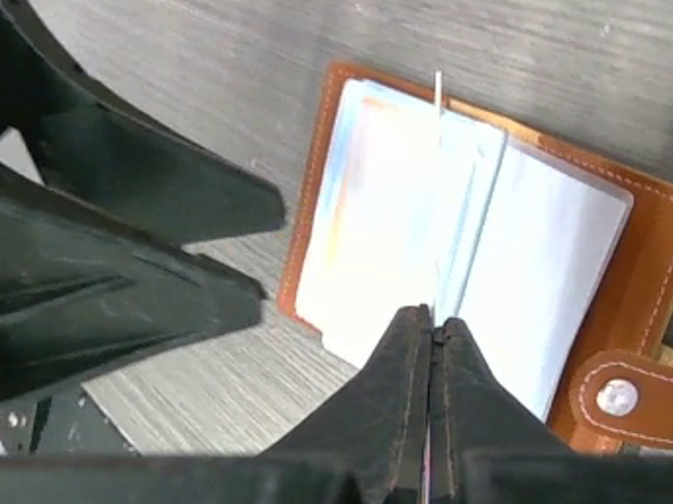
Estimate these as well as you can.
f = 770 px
Tell me how far into the scene the card holder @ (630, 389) sits, measured from the camera. Tell me briefly.
Roughly 17.9 cm.
Quick one: lateral offset from the jaws to the card holder? Tell me briefly.
It comes to 4.6 cm right.
